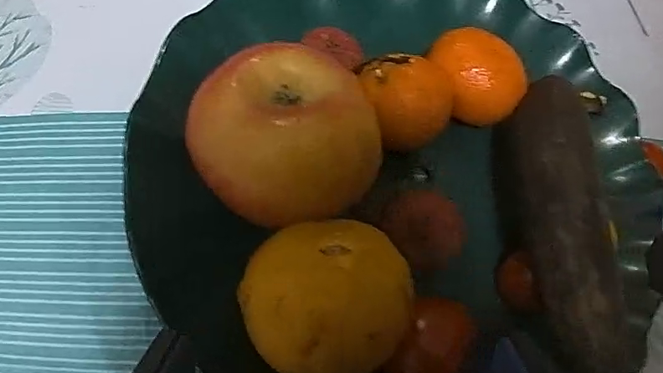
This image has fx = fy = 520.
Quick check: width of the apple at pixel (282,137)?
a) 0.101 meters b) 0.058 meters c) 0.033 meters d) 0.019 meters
b)

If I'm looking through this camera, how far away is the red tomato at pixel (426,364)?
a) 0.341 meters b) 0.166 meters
b)

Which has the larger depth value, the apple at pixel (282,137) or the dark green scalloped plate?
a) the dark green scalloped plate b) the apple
a)

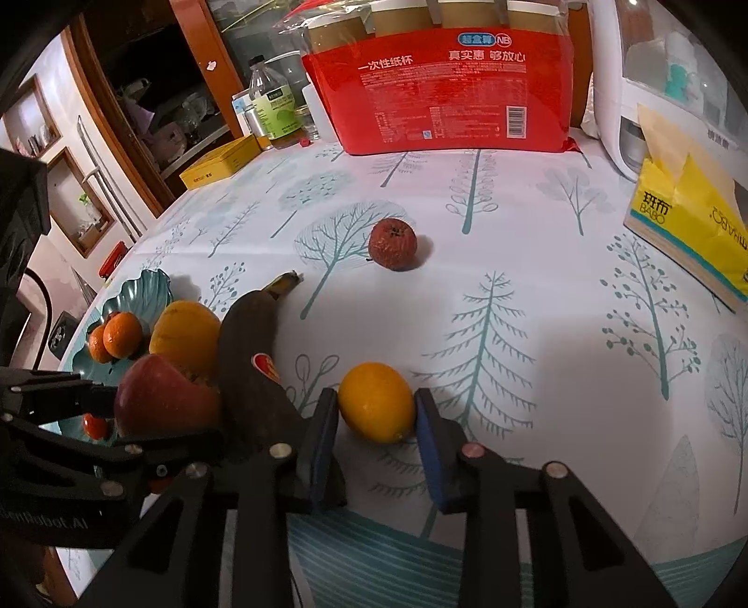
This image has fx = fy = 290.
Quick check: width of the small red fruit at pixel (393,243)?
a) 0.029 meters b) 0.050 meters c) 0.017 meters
a)

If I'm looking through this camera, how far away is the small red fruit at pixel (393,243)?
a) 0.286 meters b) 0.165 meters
b)

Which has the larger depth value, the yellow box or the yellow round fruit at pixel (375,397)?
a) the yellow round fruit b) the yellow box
b)

